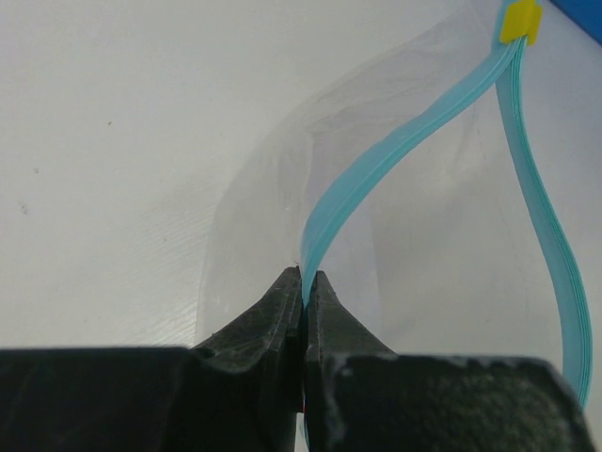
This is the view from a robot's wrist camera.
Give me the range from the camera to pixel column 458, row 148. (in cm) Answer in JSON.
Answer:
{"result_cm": 38.3}
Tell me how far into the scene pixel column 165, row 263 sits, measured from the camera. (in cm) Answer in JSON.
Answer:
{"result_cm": 35.3}
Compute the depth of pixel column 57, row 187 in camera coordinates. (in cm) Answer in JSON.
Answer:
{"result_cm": 36.9}
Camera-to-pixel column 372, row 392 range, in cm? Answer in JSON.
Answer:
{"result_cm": 3.1}
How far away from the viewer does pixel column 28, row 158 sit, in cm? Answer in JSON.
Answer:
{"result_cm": 37.6}
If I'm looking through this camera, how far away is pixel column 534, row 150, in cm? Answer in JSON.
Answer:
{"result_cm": 38.4}
